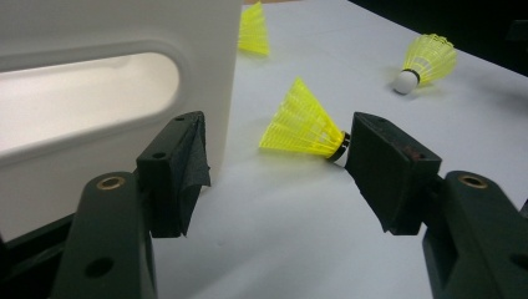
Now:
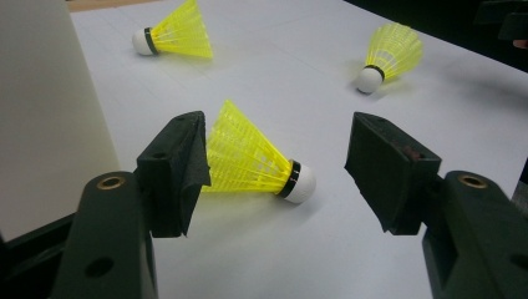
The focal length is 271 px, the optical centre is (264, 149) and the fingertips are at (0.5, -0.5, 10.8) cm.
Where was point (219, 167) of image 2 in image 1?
[281, 135]
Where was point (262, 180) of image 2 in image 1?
[316, 147]
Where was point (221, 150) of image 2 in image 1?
[284, 122]
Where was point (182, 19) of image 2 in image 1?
[249, 19]
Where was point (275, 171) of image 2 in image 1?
[327, 141]
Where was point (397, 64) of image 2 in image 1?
[432, 69]
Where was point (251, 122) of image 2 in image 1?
[314, 98]
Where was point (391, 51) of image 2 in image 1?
[427, 58]
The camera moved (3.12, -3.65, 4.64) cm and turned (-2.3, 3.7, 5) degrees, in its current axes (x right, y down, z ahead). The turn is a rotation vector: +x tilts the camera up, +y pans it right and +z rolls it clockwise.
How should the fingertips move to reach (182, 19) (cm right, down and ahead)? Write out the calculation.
Same point in image 1: (249, 19)
Lens distortion: small
Corrected for the turn = (249, 19) rotated by (2.3, -3.7, -5) degrees = (219, 7)
Shift in x = 219 - 182 = 37 px
Pixels from centre = 219 - 264 = -45 px
Depth = (focal length × move right - pixels from centre × move ahead) / shift = (271 × 3.12 - (-45) × 4.64) / 37 = (845.52 - (-208.8)) / 37 = 1054.32 / 37 = 28.5 cm
Right of the camera ≈ -8.7 cm
Down from the camera ≈ -13.9 cm
From the fingertips = (right, down, depth) - fingertips = (-8.7, -13.9, 28.5) - (0.5, -0.5, 10.8) = (-9.2, -13.4, 17.7) cm
Between the fingers? no
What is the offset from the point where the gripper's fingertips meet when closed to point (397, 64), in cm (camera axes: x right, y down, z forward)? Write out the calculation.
Same point in image 1: (432, 69)
Lens distortion: small
Corrected for the turn = (432, 69) rotated by (2.3, -3.7, -5) degrees = (403, 47)
Shift in y = 47 - 64 = -17 px
Pixels from centre = 47 - 149 = -102 px
Depth = (focal length × move down - pixels from centre × move ahead) / shift = (271 × (-3.65) - (-102) × 4.64) / (-17) = (-989.15 - (-473.28)) / (-17) = -515.87 / (-17) = 30.3 cm
Right of the camera ≈ 15.1 cm
Down from the camera ≈ -9.7 cm
From the fingertips = (right, down, depth) - fingertips = (15.1, -9.7, 30.3) - (0.5, -0.5, 10.8) = (14.6, -9.2, 19.5) cm
Between the fingers? no
